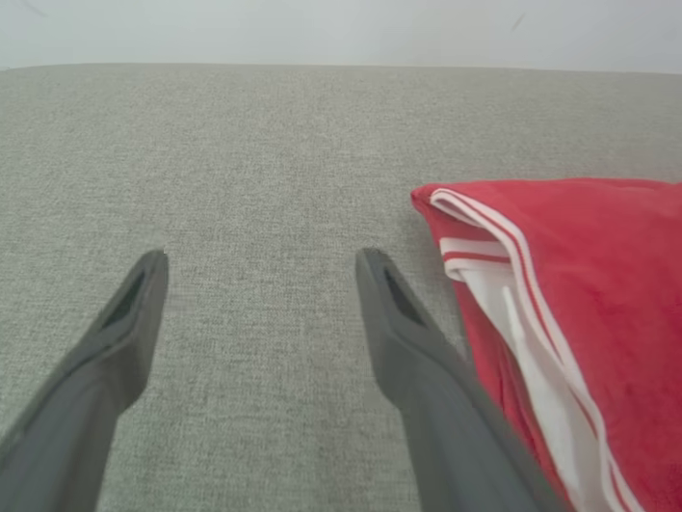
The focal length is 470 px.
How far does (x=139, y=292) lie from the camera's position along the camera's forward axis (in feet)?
0.287

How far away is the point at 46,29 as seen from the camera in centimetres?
52.5

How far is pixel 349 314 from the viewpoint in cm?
18.7

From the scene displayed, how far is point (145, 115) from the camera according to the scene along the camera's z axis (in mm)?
299

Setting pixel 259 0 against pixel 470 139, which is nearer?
pixel 470 139

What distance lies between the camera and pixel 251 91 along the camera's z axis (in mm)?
338

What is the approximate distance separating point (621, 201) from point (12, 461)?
0.222 m

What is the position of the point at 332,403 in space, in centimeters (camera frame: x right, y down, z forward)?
(-0.3, 5.0, 16.1)

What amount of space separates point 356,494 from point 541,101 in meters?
0.308

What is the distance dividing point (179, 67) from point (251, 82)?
0.076 meters

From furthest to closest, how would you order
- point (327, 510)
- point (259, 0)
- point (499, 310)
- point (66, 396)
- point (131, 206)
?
point (259, 0) → point (131, 206) → point (499, 310) → point (327, 510) → point (66, 396)

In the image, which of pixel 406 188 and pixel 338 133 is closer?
pixel 406 188

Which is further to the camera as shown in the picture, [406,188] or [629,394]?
[406,188]

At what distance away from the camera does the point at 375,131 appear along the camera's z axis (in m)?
0.295

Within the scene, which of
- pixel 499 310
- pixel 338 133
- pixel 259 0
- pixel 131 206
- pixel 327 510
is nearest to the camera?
pixel 327 510

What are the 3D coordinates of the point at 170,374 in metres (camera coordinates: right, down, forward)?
(-0.060, 0.043, 0.160)

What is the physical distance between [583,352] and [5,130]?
1.124ft

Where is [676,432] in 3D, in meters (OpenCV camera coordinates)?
(0.096, 0.051, 0.149)

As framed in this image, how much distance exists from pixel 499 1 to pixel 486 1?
1.4cm

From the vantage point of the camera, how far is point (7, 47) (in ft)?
1.737

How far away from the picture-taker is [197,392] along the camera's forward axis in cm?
15.7

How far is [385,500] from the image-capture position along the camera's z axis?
0.470 feet

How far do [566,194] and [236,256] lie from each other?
13.9 cm
